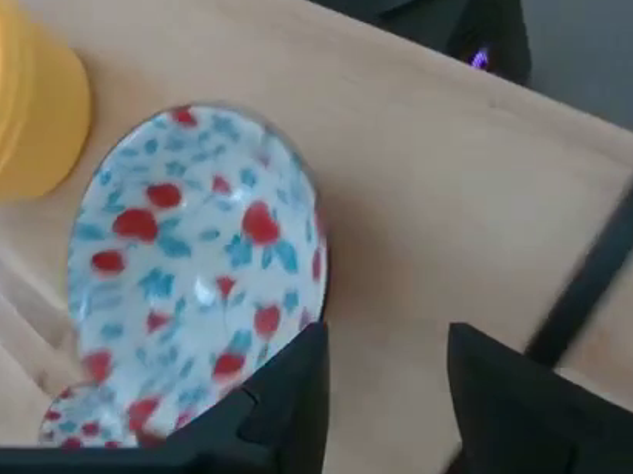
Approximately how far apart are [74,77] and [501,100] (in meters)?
0.221

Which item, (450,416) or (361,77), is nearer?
(450,416)

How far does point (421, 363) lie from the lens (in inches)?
7.54

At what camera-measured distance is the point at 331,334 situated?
0.691ft

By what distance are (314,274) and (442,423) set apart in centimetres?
7.7

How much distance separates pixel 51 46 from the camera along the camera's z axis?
0.264 metres

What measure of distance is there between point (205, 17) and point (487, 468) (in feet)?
0.814

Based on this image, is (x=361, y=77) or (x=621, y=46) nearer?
(x=361, y=77)

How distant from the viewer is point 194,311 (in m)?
0.208

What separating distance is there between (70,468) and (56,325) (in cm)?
54.3

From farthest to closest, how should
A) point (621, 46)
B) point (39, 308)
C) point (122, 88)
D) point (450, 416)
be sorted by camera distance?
point (621, 46) → point (39, 308) → point (122, 88) → point (450, 416)

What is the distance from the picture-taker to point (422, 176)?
7.84 inches

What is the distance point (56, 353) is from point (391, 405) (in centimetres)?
43.3

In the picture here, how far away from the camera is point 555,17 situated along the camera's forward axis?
42.22 inches

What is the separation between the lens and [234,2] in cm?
25.2

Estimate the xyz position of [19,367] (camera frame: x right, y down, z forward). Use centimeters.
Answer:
(-31.3, 13.8, 53.4)

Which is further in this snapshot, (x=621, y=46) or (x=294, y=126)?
(x=621, y=46)

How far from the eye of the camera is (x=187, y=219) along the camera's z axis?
211 mm

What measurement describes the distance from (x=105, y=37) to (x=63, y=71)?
3.9 centimetres

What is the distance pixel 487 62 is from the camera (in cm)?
82.2

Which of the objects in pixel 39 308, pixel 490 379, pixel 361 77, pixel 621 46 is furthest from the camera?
pixel 621 46

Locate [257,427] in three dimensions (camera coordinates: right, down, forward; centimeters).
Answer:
(-0.7, 2.4, 6.2)

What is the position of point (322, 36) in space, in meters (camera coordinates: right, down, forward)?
(0.003, -0.090, 0.227)
